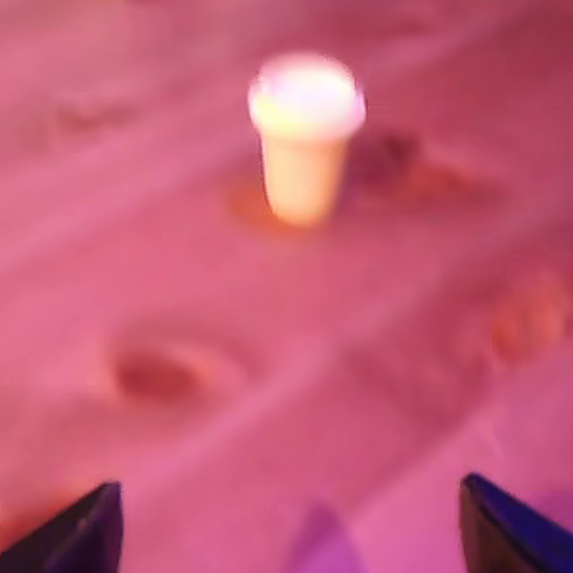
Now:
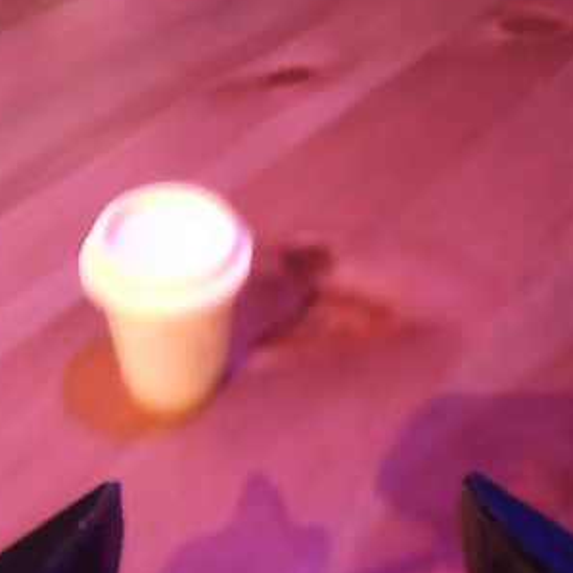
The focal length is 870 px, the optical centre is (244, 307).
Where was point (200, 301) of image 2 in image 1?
[324, 134]
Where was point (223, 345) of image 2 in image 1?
[338, 175]
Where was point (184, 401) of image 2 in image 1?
[308, 215]
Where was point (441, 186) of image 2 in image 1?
[515, 105]
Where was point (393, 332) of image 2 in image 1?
[462, 190]
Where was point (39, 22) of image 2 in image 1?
out of view
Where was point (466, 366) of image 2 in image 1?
[513, 214]
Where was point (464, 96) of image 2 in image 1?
[544, 47]
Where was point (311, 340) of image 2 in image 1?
[401, 190]
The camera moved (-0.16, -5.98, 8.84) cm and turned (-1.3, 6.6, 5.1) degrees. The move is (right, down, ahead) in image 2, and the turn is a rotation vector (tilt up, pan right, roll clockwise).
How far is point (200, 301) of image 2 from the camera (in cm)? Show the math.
Same point in image 1: (324, 134)
Lens distortion: small
Corrected for the turn = (324, 134) rotated by (1.3, -6.6, -5.1) degrees = (207, 112)
Shift in y = 112 - 301 = -189 px
Pixels from centre = 112 - 307 = -195 px
Depth = (focal length · move down - pixels from centre · move ahead) / shift = (870 · (-5.98) - (-195) · 8.84) / (-189) = (-5202.6 - (-1723.8)) / (-189) = -3478.8 / (-189) = 18.4 cm
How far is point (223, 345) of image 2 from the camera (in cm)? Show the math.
Same point in image 1: (338, 175)
Lens distortion: small
Corrected for the turn = (338, 175) rotated by (1.3, -6.6, -5.1) degrees = (225, 152)
Shift in y = 152 - 345 = -193 px
Pixels from centre = 152 - 307 = -155 px
Depth = (focal length · move down - pixels from centre · move ahead) / shift = (870 · (-5.98) - (-155) · 8.84) / (-193) = (-5202.6 - (-1370.2)) / (-193) = -3832.4 / (-193) = 19.9 cm
